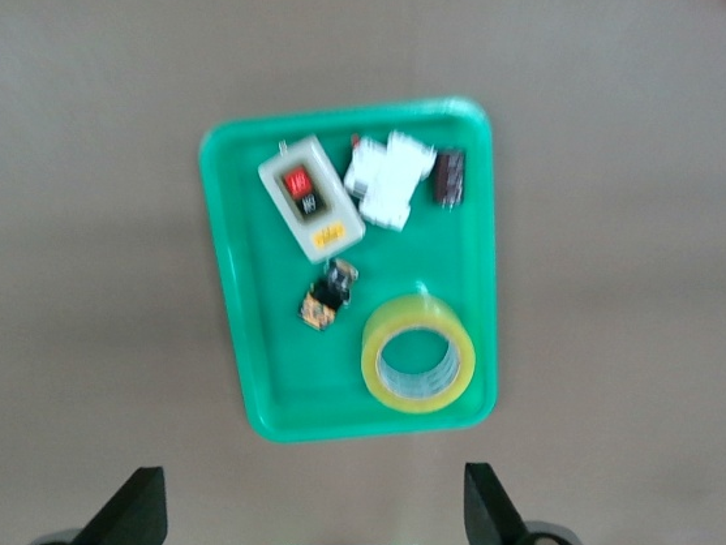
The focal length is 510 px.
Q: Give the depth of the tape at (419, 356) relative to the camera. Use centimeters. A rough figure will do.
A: Approximately 54cm.
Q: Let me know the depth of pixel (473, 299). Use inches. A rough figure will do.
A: Roughly 20in from the viewpoint.
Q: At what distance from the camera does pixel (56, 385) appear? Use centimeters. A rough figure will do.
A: Depth: 54cm.
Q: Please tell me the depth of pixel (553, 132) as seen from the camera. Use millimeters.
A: Somewhere near 480mm.
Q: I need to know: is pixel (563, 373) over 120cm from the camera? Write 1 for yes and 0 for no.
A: 0
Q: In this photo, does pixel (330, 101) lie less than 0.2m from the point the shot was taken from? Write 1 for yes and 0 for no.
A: 0
